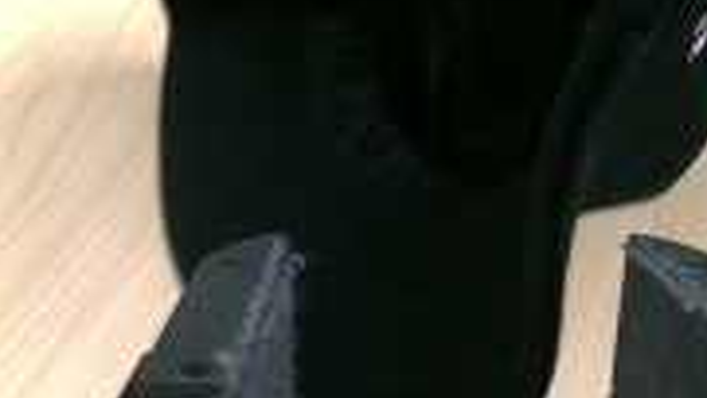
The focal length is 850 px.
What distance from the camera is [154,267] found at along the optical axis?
0.318 m

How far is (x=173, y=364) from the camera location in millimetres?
74

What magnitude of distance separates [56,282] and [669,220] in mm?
237

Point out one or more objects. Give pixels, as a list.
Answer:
- black hat (435, 115)

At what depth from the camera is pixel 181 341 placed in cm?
7.9

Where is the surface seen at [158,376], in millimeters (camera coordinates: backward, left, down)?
(-72, 17, 15)

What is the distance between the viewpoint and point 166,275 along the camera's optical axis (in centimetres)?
31.5

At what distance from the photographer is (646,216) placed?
33.6cm

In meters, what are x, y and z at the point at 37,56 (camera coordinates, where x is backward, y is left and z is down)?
(-0.402, 0.146, -0.065)

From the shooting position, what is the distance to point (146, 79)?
1.281 feet

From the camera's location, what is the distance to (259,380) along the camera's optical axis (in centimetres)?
8.2

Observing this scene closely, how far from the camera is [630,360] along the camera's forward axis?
0.101m
